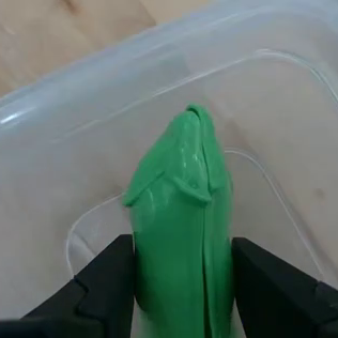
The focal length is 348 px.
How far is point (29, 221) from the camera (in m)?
0.121
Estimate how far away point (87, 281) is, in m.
0.075
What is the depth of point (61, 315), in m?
0.061
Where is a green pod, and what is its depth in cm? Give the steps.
Location: (182, 203)
Endpoints: (136, 249), (230, 243)
Span in the image = sqrt((230 - 136)^2 + (249 - 243)^2) = 94 px
Physical span ≈ 2.5 cm
Depth = focal length * physical span / span in the image = 348 * 2.5 / 94 = 9.3 cm
